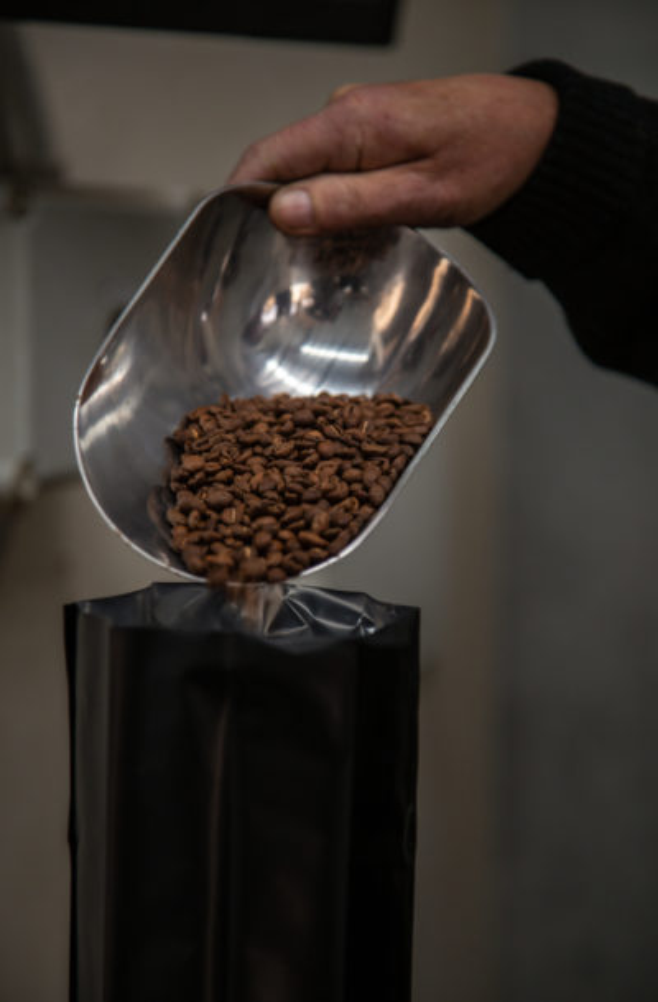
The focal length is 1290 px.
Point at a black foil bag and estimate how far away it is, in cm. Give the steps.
Pixel: (240, 795)
Opposite edges: (240, 591), (240, 999)
Size in the image = 999 - 591 = 408 px
True size: about 14.4 cm
Distance = focal length * true size / size in the image = 1290 * 14.4 / 408 = 45.5 cm
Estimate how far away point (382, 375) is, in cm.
60.1
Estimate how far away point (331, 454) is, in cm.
53.0
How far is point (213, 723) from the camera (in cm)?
45.4
